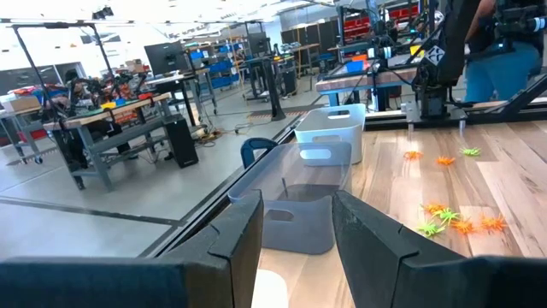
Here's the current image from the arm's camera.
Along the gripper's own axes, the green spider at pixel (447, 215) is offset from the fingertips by 0.22 meters right, 0.14 meters down and 0.22 meters forward.
